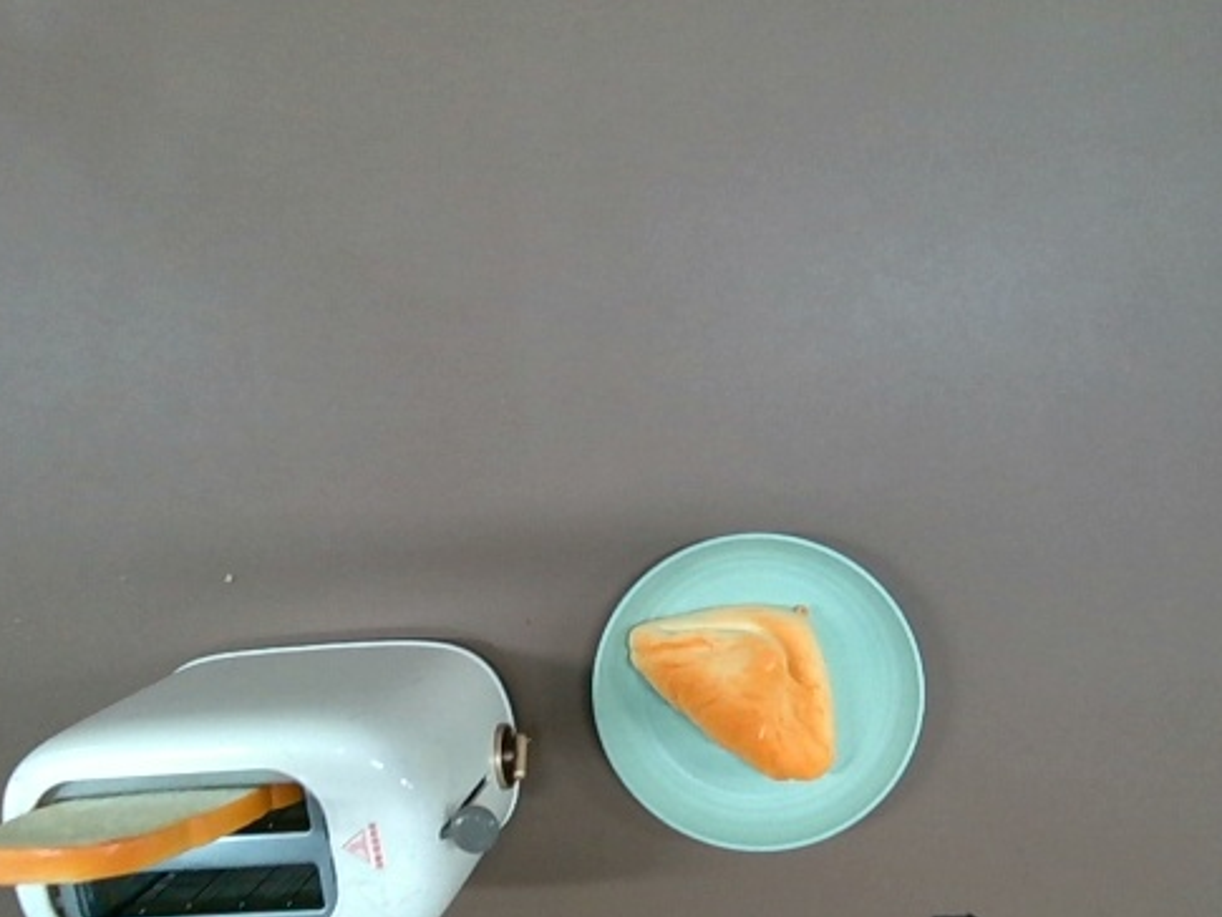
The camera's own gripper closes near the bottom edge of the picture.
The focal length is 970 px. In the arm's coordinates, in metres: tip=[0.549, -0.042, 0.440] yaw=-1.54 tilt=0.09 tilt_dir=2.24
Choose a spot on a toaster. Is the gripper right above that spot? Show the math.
Toaster: at (376, 729)
Going straight down, the gripper lands at: (754, 533)
Offset right in the image: about -0.180 m
Offset up in the image: about -0.074 m
Image right, in the arm's axes = (cos(yaw), sin(yaw)) = (cos(-1.54), sin(-1.54)) = (0.031, -1.000)
Image up, in the arm's axes = (-sin(yaw), cos(yaw)) = (1.000, 0.031)
Move = offset right * image right + offset up * image up = -0.180 * (0.031, -1.000) + (-0.074) * (1.000, 0.031) = (-0.080, 0.178) m
Goal = tip + move = (0.549, -0.042) + (-0.080, 0.178) = (0.469, 0.136) m
Length of the move = sqrt((-0.080)^2 + 0.178^2) = 0.195 m
Lined up (within 0.02 m)? 0.195 >= 0.02, so no
